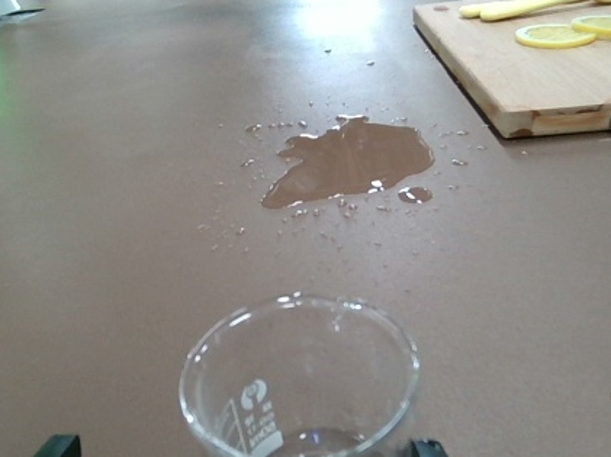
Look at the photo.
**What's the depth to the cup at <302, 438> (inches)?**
The depth is 6.9 in.

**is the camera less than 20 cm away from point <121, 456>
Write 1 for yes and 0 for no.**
1

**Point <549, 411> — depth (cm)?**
Point <549, 411> sits about 17.1 cm away.

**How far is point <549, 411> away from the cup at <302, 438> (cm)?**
Close to 7.6 cm.

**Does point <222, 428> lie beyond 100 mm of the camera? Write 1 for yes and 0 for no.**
1

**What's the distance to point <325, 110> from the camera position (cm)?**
Its depth is about 41.7 cm.

